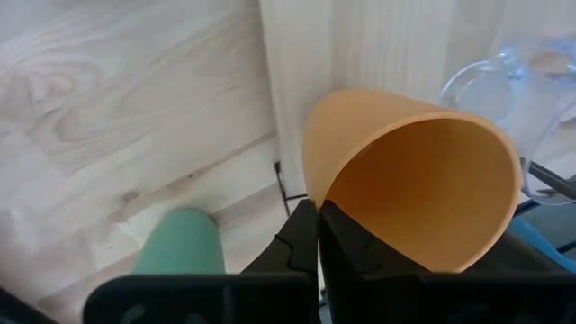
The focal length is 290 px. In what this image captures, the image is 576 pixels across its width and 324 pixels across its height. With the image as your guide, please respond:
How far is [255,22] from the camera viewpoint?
8.25 inches

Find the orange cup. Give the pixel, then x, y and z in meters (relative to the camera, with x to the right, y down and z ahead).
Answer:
(414, 188), at (0.066, 0.013, 0.156)

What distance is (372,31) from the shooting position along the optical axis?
185 mm

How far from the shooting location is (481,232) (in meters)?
0.12

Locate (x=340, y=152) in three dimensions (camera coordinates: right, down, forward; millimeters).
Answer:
(17, -4, 100)

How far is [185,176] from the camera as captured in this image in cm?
25.5

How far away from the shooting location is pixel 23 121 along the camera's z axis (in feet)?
0.69

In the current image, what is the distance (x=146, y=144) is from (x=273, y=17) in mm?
143

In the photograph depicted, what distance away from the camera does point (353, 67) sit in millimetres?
194

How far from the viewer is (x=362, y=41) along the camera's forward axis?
7.37 inches

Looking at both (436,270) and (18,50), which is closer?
(436,270)

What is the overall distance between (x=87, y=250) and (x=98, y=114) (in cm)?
13.7

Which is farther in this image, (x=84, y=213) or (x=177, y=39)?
(x=84, y=213)

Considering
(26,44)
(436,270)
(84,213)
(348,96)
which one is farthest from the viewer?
(84,213)

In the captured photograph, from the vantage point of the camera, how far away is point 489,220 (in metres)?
0.12

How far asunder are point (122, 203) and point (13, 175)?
3.16 inches

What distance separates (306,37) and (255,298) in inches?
6.84

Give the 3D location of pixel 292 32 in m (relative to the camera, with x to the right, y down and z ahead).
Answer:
(0.001, -0.081, 0.178)
